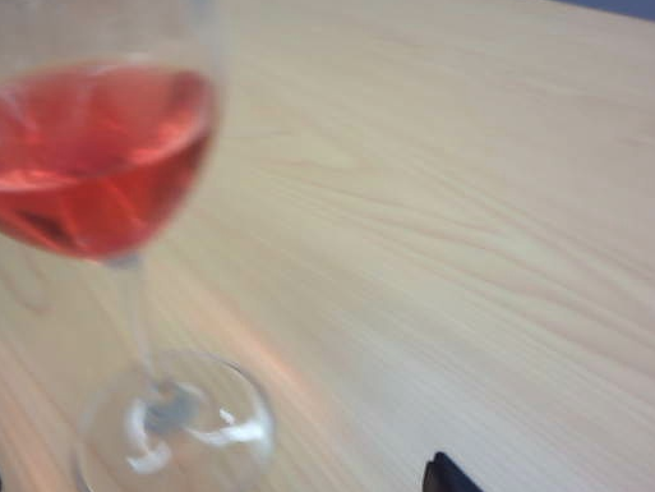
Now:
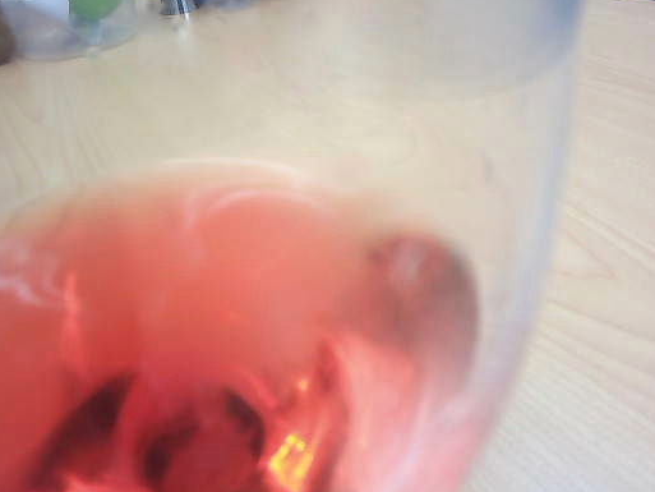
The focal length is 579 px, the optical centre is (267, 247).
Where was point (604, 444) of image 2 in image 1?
[358, 258]
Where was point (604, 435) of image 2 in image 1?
[358, 253]
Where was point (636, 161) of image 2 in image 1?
[399, 94]
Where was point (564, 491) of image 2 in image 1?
[333, 283]
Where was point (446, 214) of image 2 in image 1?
[269, 137]
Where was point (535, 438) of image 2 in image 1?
[318, 261]
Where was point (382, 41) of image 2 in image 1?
[218, 6]
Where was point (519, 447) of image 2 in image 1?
[308, 266]
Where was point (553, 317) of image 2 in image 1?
[335, 194]
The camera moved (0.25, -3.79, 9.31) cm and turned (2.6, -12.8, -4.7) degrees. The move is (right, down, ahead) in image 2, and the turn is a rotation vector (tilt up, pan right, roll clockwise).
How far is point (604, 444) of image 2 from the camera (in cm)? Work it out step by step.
Match in image 1: (358, 258)
Lens distortion: small
With the camera's turn undone = (358, 258) rotated by (-2.6, 12.8, 4.7) degrees = (496, 299)
Shift in y = 299 − 444 = -145 px
Pixels from centre = 299 − 247 = 52 px
Depth = (focal length × move down − pixels from centre × move ahead) ÷ shift = (579 × (-3.79) − 52 × 9.31) ÷ (-145) = (-2194.41 − 484.12) ÷ (-145) = -2678.53 ÷ (-145) = 18.5 cm
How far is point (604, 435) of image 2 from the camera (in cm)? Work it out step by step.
Match in image 1: (358, 253)
Lens distortion: small
With the camera's turn undone = (358, 253) rotated by (-2.6, 12.8, 4.7) degrees = (496, 294)
Shift in y = 294 − 435 = -141 px
Pixels from centre = 294 − 247 = 47 px
Depth = (focal length × move down − pixels from centre × move ahead) ÷ shift = (579 × (-3.79) − 47 × 9.31) ÷ (-141) = (-2194.41 − 437.57) ÷ (-141) = -2631.98 ÷ (-141) = 18.7 cm
